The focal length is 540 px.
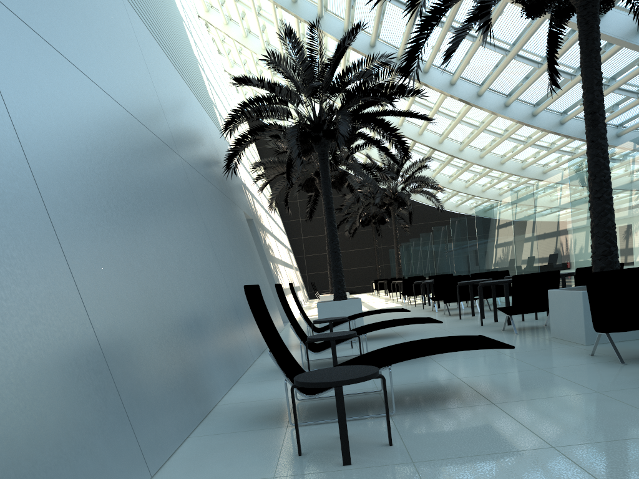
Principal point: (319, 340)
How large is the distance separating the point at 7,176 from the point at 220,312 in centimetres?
430

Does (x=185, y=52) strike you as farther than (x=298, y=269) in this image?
No

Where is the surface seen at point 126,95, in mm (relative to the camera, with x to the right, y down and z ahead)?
(-2194, -2800, 6200)

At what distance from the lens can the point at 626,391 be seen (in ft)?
13.8

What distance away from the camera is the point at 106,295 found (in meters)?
3.72

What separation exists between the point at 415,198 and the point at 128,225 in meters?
33.4

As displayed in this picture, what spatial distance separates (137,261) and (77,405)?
2.03 meters

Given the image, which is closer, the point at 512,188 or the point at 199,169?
the point at 199,169

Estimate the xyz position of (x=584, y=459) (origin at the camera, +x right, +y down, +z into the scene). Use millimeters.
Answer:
(1428, 640, 2933)

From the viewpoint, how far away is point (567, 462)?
2916mm

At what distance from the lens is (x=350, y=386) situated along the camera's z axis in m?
5.66

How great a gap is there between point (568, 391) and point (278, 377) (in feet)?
11.3

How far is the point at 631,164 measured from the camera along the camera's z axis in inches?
317

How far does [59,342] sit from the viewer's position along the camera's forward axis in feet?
9.52

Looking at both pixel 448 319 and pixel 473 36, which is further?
pixel 473 36

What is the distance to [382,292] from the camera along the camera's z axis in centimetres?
3349

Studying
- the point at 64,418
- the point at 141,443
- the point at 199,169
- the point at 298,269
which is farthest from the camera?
the point at 298,269

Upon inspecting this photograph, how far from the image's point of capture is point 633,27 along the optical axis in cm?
1178

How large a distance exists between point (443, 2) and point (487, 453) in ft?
21.8

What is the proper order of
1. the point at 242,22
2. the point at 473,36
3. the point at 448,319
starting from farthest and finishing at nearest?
the point at 242,22 → the point at 473,36 → the point at 448,319

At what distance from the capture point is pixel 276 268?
739 inches

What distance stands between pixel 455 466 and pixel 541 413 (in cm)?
119

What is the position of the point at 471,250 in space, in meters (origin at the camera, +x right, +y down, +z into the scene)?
(4.81, -2.86, 17.24)
